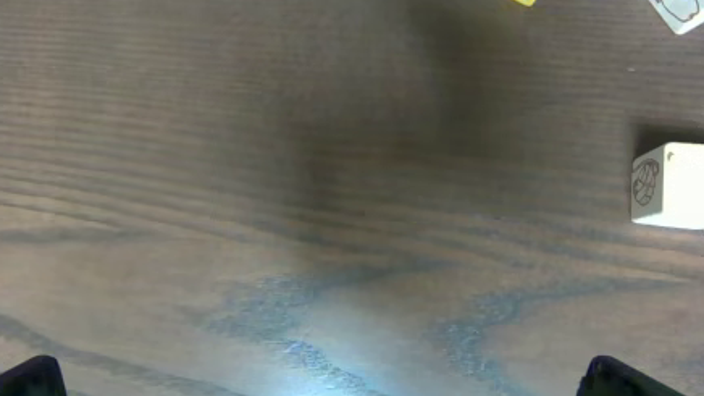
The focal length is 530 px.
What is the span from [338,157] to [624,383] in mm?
187

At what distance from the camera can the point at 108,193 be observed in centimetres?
26.5

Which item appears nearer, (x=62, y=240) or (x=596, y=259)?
(x=596, y=259)

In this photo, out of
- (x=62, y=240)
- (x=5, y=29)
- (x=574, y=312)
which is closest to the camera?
(x=574, y=312)

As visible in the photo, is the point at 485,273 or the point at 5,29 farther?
the point at 5,29

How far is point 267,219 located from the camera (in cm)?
25.6

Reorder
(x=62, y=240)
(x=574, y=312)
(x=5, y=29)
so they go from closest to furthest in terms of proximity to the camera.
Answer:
(x=574, y=312), (x=62, y=240), (x=5, y=29)

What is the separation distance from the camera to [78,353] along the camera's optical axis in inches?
9.97

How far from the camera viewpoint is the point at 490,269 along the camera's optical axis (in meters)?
0.24

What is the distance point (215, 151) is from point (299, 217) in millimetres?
56

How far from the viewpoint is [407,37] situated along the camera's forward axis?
266 millimetres

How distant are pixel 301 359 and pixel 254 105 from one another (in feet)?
0.42

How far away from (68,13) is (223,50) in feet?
0.31

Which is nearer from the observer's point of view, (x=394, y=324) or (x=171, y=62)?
(x=394, y=324)

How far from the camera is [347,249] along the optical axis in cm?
25.1

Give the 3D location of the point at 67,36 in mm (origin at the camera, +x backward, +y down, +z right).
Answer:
(-281, -90, -159)

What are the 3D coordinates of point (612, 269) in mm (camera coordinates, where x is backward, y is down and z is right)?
(-241, 32, 116)

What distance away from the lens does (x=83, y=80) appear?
0.905 feet

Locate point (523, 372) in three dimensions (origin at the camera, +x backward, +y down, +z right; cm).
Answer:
(-23.7, 7.8, 7.6)

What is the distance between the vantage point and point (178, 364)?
24.9 centimetres

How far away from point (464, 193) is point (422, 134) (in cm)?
3.4

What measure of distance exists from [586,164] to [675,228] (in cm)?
4.7

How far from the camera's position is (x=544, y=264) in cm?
24.4
